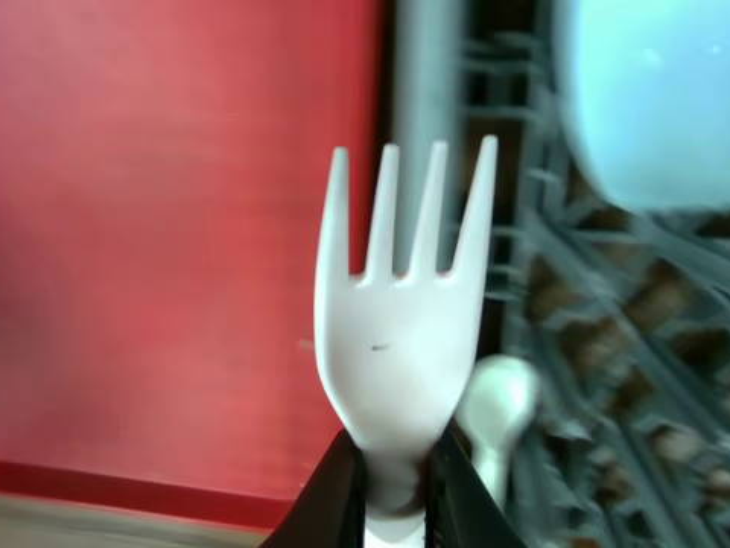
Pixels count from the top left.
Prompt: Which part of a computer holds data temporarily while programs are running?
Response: RAM

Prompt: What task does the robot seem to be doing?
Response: Moving or sorting utensils

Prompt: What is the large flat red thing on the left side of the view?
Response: It looks like a smooth red tray or bin.

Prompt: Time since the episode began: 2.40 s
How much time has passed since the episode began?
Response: 2.40 s

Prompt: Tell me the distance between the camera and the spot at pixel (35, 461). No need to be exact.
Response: 33cm

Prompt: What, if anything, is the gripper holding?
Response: It is holding a white fork.

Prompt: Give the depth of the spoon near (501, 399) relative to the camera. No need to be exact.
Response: 26cm

